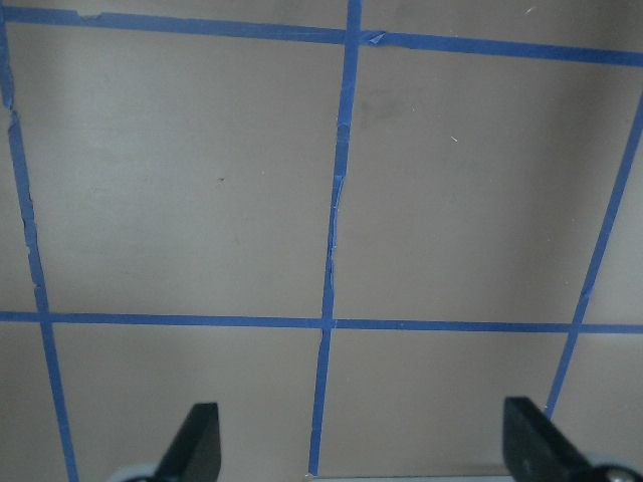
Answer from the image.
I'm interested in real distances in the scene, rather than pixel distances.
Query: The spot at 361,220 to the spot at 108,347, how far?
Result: 0.251 m
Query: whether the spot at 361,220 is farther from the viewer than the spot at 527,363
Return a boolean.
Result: false
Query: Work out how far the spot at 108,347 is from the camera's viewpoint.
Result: 0.415 m
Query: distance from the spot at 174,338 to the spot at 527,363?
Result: 0.335 m
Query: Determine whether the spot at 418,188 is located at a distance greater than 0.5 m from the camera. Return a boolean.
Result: false
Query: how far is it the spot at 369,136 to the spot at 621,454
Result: 0.456 m
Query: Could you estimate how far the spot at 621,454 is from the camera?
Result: 0.510 m
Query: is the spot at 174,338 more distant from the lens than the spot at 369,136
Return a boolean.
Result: true
